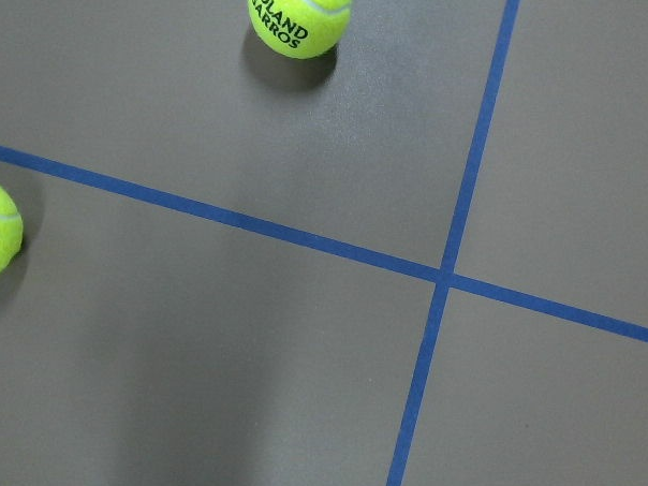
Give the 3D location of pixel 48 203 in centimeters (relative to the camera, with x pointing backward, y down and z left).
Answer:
(-34.1, -2.7, 19.0)

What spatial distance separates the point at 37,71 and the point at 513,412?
1.359ft

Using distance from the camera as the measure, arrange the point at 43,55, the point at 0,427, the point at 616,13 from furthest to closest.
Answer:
the point at 616,13 → the point at 43,55 → the point at 0,427

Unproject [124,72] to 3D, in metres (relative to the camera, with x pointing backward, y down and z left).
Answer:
(-0.352, -0.122, 0.142)

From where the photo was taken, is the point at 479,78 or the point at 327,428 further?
the point at 479,78

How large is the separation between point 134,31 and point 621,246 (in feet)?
1.28

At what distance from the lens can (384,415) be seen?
34.5 centimetres

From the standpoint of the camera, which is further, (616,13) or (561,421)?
(616,13)

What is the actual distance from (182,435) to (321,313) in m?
0.12

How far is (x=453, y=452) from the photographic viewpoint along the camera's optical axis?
0.35 meters

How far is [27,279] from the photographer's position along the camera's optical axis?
0.34 metres

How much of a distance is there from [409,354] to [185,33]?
0.28 metres

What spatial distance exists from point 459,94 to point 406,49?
2.06 inches

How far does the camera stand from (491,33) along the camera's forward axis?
1.227ft

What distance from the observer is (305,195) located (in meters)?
0.35

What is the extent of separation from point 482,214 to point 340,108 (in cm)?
12.9

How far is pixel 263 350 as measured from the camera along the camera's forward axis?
1.123ft

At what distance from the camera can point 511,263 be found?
360mm

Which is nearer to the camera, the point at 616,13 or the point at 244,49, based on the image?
the point at 244,49

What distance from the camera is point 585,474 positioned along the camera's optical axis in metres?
0.35

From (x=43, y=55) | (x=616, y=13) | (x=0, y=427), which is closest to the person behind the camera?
(x=0, y=427)

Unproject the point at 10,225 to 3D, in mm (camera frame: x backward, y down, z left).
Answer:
(-301, -10, 192)

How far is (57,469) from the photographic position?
32.7cm
